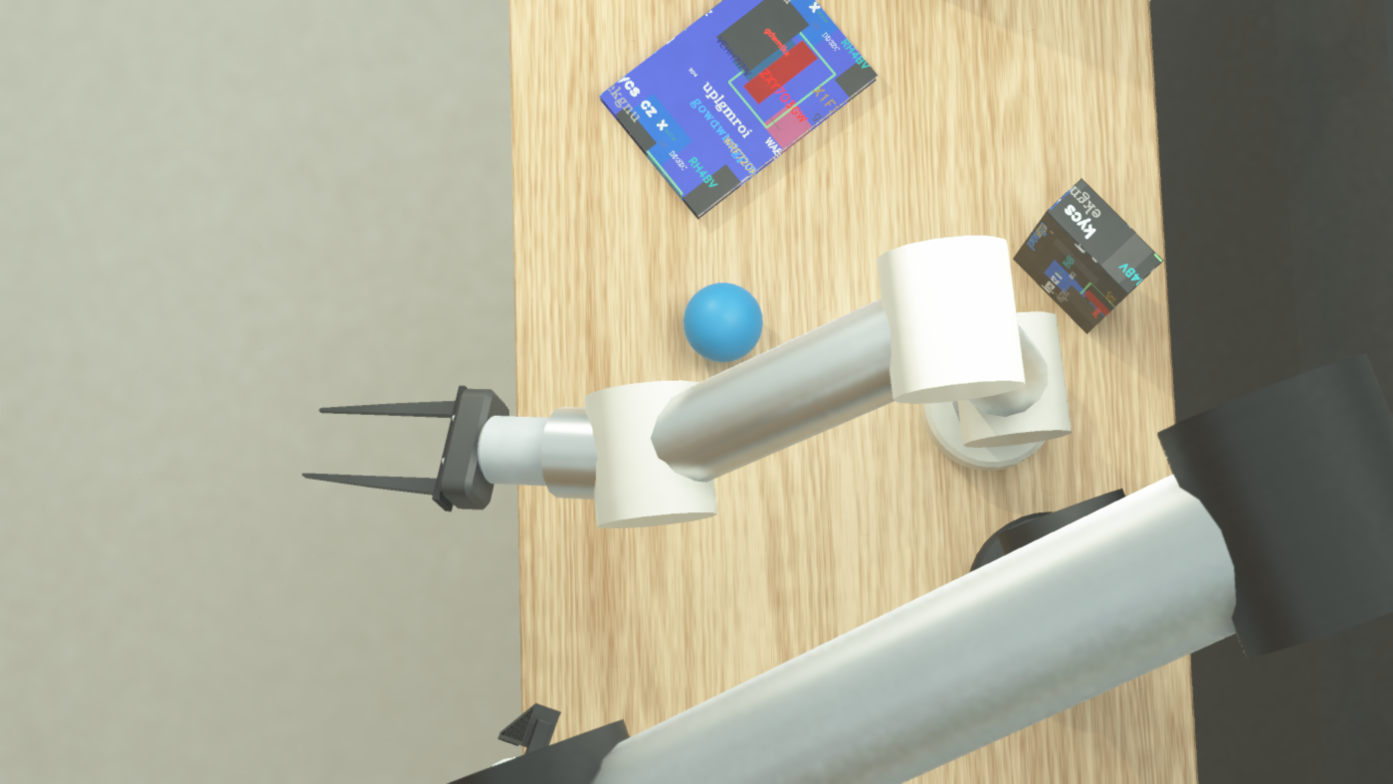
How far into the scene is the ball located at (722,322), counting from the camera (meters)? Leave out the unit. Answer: 1.78
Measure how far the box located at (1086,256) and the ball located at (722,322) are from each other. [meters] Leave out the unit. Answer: 0.30
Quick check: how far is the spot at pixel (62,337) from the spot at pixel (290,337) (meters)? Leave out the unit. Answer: 0.28
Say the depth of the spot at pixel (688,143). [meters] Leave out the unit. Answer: 1.85
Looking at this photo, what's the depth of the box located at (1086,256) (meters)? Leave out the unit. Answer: 1.68
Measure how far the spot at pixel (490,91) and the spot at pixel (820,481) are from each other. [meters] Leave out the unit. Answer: 1.05
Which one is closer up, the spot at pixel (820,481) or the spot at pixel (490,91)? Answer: spot at pixel (820,481)
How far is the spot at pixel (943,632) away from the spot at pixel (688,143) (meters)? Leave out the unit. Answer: 0.90
